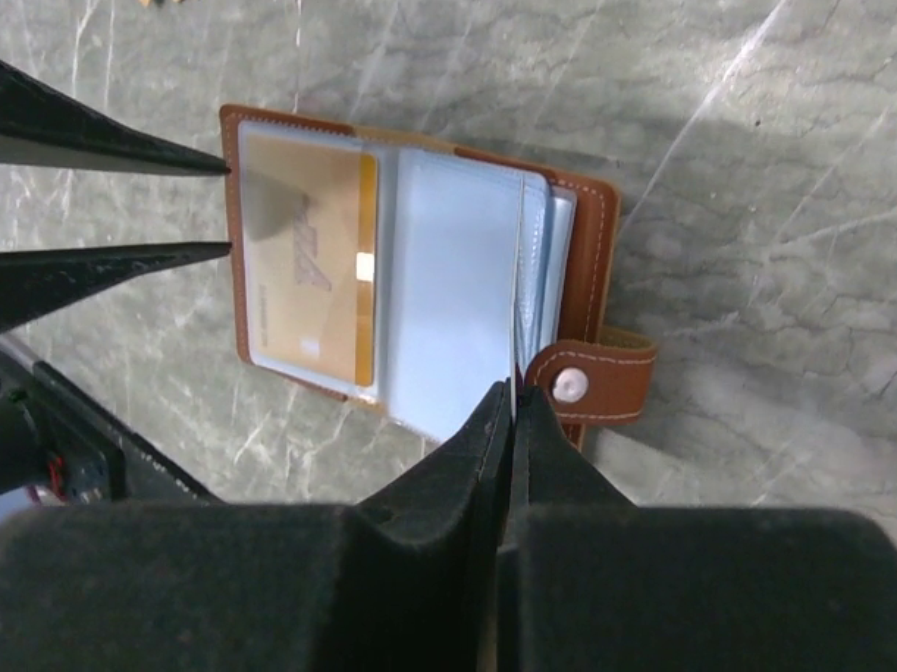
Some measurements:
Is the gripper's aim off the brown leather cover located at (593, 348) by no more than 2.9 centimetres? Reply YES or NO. YES
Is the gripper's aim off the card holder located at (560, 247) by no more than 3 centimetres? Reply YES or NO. YES
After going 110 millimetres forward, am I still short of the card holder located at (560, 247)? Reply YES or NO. NO
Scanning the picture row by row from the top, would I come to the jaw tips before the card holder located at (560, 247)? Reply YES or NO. NO.
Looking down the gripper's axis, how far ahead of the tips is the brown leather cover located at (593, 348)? The brown leather cover located at (593, 348) is 14 millimetres ahead.
